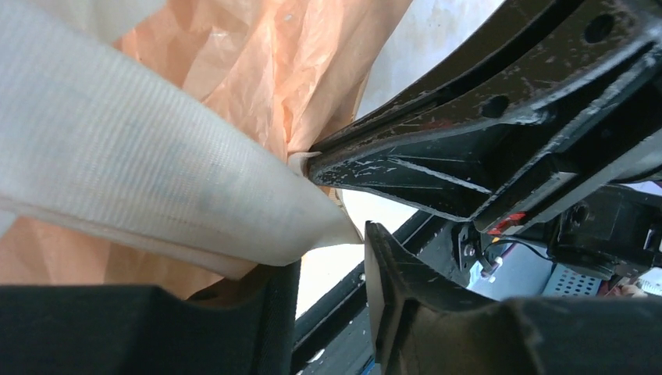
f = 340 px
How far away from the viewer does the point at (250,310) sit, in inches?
I'd say 2.5 in.
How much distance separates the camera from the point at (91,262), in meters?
Somewhere near 0.126 m.
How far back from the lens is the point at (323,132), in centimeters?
I'd estimate 15.8 cm.
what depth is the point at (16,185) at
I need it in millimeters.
Close to 74 mm.
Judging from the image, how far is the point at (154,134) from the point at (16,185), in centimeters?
About 3.0 cm apart.
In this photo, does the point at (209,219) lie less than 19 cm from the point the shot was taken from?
Yes.
